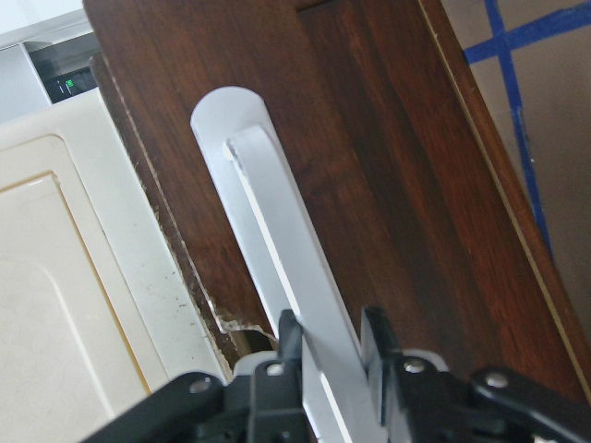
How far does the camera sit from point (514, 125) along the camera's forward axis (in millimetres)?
250

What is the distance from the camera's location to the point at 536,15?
20.8cm

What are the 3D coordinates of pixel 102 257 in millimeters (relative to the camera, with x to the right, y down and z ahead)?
(-108, 20, 233)

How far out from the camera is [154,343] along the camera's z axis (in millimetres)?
234

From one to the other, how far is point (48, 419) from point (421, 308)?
0.693 ft

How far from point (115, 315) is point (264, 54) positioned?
0.515 ft

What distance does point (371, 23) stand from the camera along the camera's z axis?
10.18 inches

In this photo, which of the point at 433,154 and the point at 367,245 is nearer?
the point at 367,245

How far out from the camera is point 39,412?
226 millimetres

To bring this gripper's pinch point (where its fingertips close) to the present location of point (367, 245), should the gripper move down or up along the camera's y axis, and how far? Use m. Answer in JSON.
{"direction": "up", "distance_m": 0.028}

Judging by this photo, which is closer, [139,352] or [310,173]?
[310,173]

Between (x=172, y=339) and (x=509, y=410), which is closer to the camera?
(x=509, y=410)

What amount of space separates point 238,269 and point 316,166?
52mm

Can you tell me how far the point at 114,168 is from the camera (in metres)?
0.24

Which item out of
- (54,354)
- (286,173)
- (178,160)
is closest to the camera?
(286,173)

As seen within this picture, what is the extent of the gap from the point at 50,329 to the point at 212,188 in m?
0.14

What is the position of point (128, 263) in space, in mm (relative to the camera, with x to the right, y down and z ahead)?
(-95, 24, 235)

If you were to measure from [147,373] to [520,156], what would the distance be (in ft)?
0.81

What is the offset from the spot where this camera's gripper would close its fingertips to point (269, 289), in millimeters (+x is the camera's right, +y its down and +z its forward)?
(-24, -14, -3)

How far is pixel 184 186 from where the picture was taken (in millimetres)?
166

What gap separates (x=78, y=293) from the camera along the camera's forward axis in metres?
0.23

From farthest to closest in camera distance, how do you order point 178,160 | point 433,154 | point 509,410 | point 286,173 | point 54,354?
1. point 433,154
2. point 54,354
3. point 178,160
4. point 286,173
5. point 509,410

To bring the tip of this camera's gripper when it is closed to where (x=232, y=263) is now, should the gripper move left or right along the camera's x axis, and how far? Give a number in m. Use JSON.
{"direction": "left", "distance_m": 0.039}

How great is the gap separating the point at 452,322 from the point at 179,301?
158 mm

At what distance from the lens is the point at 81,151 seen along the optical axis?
0.23m

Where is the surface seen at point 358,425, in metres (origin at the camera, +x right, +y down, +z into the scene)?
(0.018, 0.066, 0.138)

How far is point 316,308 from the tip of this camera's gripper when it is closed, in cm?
2.5
